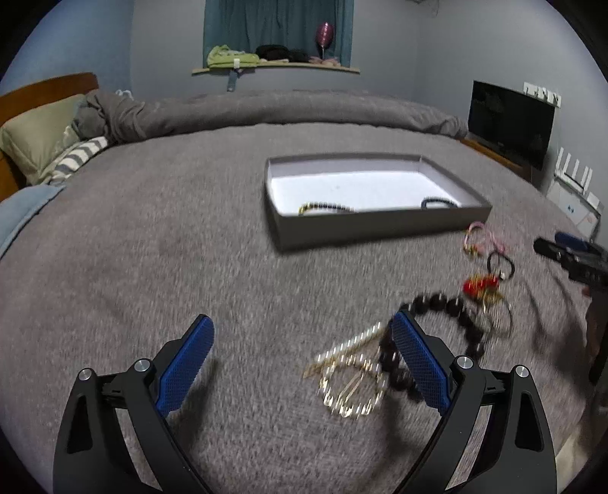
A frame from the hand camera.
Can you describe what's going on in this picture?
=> A gripper with blue pads reaches over a bed with a grey cover, where bracelets and other small accessories lie beside a shallow open box. A second gripper pokes in from the right. Behind the bed are a curtained window, a dark screen and a white device with antennas.
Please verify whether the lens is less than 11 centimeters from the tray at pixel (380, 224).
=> No
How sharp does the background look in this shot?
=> Slightly soft and grainy.
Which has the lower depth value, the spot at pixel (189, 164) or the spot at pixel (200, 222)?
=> spot at pixel (200, 222)
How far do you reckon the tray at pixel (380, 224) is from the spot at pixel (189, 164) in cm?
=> 40.3
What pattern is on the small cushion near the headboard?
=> It has dark and white stripes.
